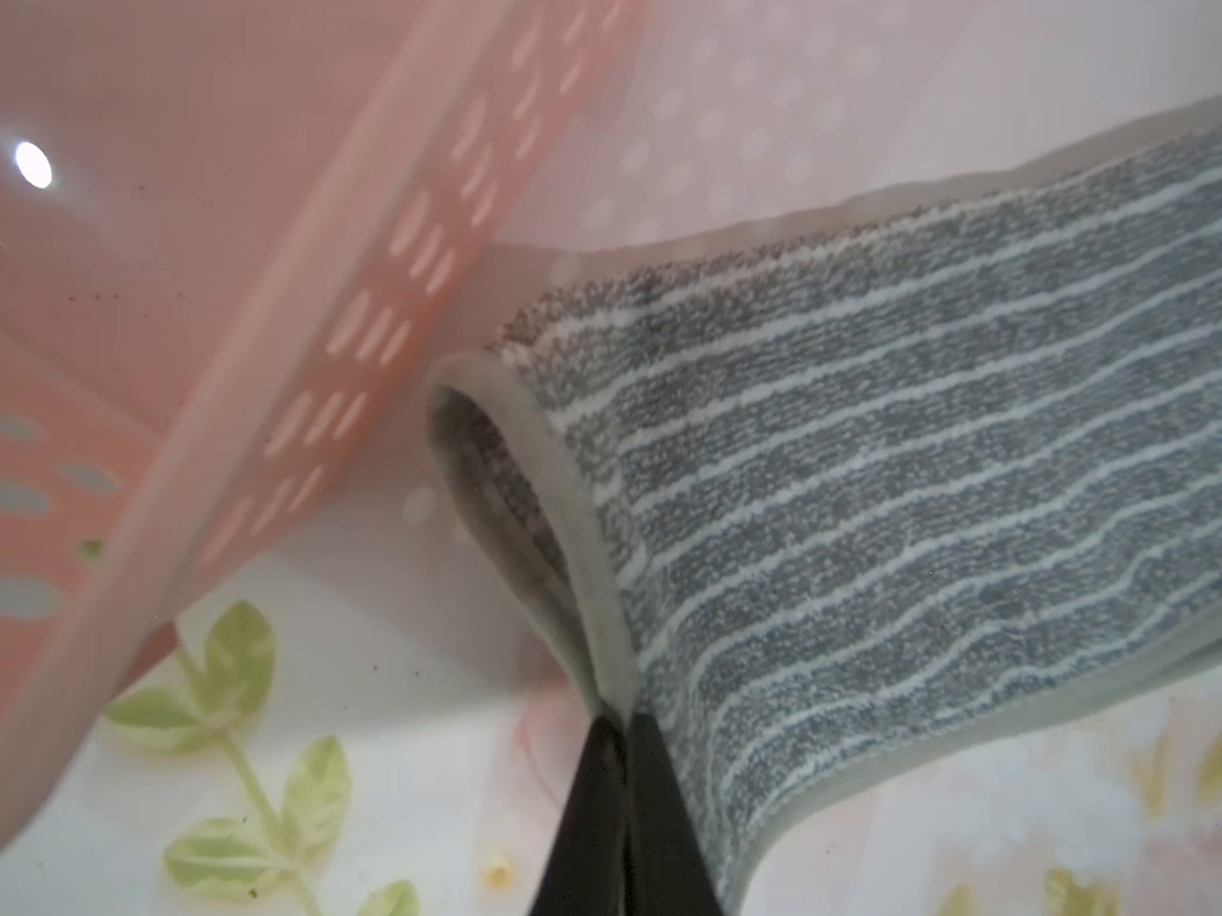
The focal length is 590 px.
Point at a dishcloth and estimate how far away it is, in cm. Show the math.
Pixel: (883, 489)
Endpoints: (887, 220), (1122, 697)
Size in the image = √((1122 − 887)² + (697 − 220)²) = 532 px
Real size ≈ 13.4 cm
Distance from the camera = focal length × real size ÷ size in the image = 590 × 13.4 ÷ 532 = 14.9 cm
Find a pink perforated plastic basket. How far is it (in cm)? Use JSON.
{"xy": [106, 357], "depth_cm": 11.8}
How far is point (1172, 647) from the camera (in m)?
0.16
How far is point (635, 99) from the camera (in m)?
0.13
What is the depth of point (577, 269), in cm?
13.2
